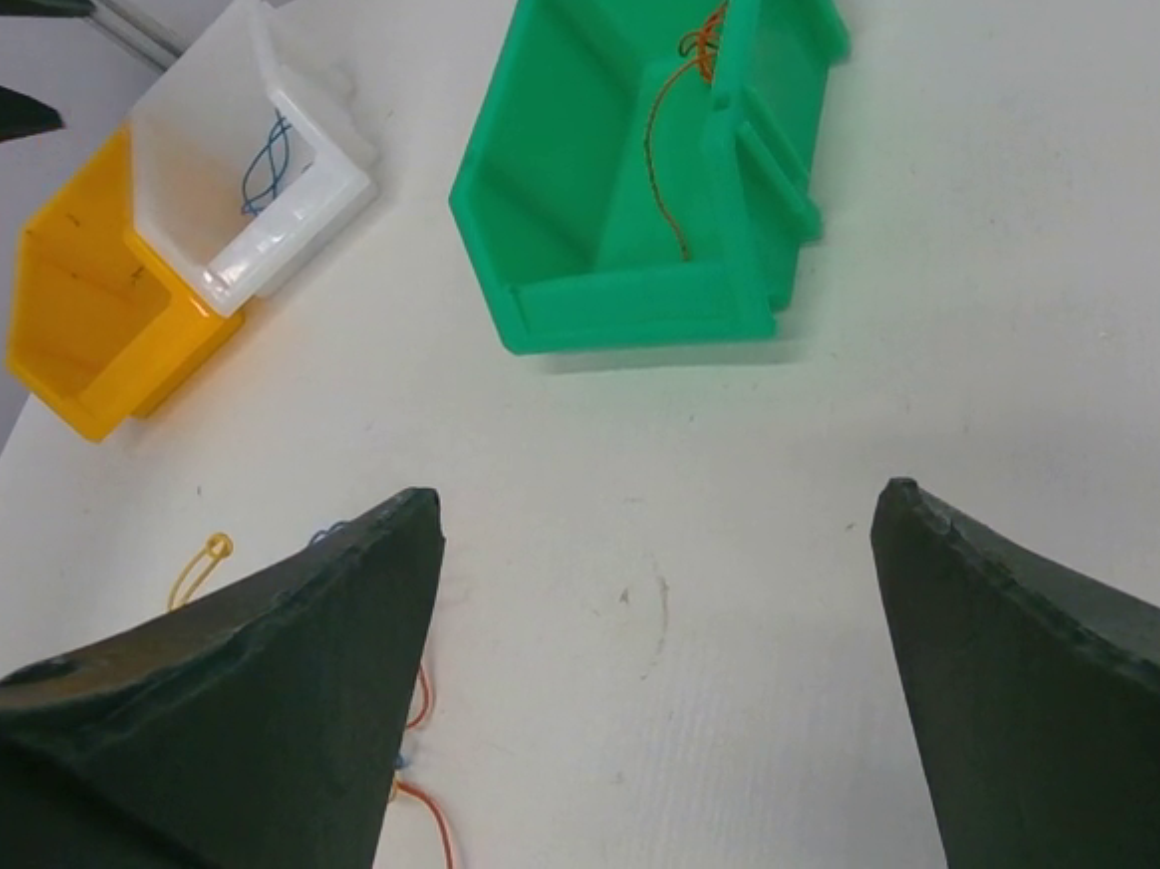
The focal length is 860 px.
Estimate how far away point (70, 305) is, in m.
0.57
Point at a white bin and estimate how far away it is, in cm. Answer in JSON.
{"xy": [208, 90], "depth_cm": 56.4}
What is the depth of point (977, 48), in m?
0.33
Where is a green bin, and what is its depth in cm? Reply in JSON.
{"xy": [590, 280], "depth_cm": 32.1}
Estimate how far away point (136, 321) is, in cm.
60.4
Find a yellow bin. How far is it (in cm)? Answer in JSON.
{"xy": [96, 371], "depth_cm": 54.4}
